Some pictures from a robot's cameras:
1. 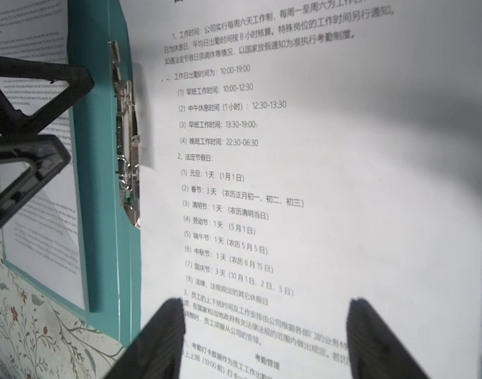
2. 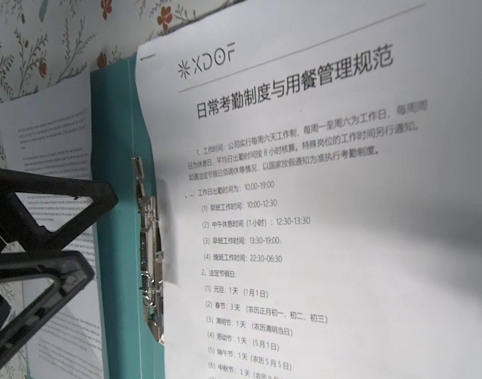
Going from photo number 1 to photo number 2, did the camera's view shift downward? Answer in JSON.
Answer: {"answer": "no"}
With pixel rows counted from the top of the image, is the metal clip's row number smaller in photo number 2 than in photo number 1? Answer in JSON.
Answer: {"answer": "no"}
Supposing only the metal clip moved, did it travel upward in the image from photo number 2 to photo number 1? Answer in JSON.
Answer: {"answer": "yes"}
